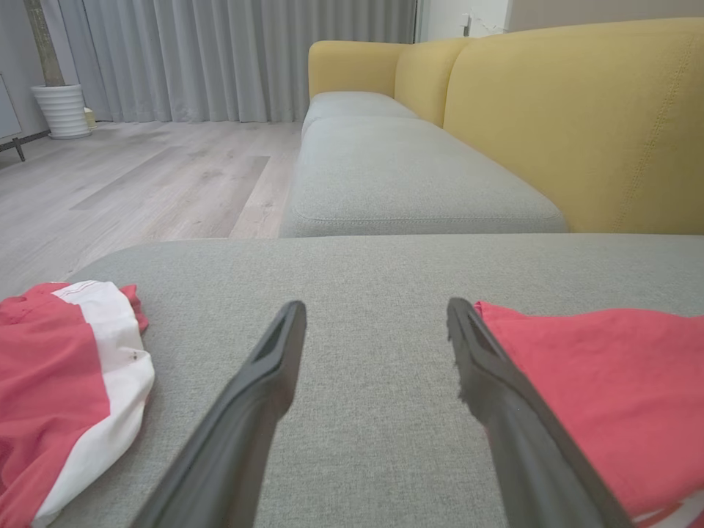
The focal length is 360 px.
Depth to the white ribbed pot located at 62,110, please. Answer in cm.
275.6 cm.
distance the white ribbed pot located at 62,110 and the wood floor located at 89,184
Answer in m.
1.427 m.
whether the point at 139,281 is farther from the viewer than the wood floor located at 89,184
No.
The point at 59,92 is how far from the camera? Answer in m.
2.706 m.
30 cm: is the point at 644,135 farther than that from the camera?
Yes.
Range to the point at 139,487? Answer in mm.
197 mm.
